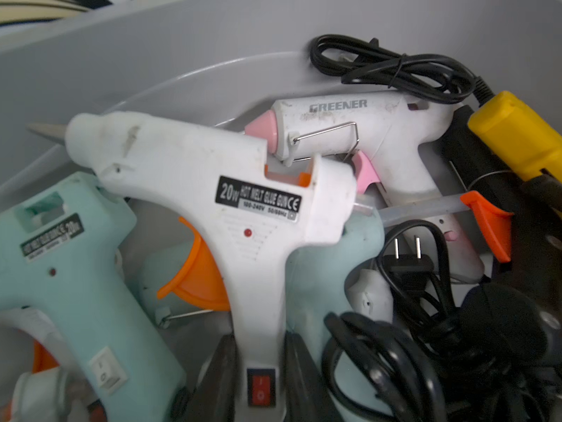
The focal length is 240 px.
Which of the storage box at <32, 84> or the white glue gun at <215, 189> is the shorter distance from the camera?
The white glue gun.
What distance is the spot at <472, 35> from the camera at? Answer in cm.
The camera is 20.0 cm from the spot at <472, 35>.
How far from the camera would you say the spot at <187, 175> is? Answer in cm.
Looks like 7.5 cm.
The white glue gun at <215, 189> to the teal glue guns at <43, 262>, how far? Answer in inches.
About 3.3 in, straight-line.
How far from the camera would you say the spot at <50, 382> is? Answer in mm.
That's 97 mm.
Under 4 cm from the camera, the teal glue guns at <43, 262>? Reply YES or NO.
NO
